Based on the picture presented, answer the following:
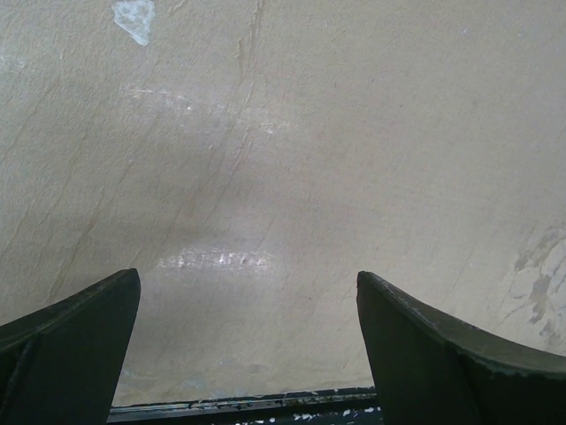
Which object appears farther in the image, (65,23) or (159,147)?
(159,147)

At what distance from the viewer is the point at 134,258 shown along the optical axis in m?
0.174

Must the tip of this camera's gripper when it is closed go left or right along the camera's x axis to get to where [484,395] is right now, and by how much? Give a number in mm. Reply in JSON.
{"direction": "right", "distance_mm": 48}

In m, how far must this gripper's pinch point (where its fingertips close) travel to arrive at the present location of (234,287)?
0.058

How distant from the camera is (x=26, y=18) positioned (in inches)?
5.30

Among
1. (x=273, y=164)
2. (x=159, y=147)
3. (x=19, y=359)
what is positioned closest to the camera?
(x=19, y=359)

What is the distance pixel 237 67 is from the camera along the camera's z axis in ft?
0.576

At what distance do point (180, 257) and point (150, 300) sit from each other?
2.5 cm

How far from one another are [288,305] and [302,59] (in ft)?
0.436

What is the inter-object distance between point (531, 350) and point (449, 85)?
7.83 inches

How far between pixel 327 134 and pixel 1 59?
0.482ft

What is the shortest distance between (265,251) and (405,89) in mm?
123

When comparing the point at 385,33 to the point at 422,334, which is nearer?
the point at 422,334

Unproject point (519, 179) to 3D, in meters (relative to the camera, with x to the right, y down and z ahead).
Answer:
(0.178, -0.025, 0.293)

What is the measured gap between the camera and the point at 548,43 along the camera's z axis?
0.894 ft

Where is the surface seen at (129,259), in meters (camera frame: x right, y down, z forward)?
(-0.071, 0.022, 0.173)

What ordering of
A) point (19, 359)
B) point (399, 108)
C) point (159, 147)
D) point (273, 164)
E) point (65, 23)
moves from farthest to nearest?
1. point (399, 108)
2. point (273, 164)
3. point (159, 147)
4. point (65, 23)
5. point (19, 359)

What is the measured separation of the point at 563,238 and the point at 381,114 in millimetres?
239

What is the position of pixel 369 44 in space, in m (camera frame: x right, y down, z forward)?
(0.046, -0.089, 0.205)

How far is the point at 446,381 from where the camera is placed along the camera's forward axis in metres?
0.078

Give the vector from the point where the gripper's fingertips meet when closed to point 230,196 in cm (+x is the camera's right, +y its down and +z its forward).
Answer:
(-1.2, -3.3, 4.1)

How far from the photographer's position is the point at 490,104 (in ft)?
0.851

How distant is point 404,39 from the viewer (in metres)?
0.215

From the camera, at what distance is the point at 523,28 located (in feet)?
0.846

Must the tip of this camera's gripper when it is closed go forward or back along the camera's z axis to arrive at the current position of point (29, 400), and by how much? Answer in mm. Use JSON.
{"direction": "back", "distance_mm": 73}

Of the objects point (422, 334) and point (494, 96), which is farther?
point (494, 96)

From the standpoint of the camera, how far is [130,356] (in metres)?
0.184
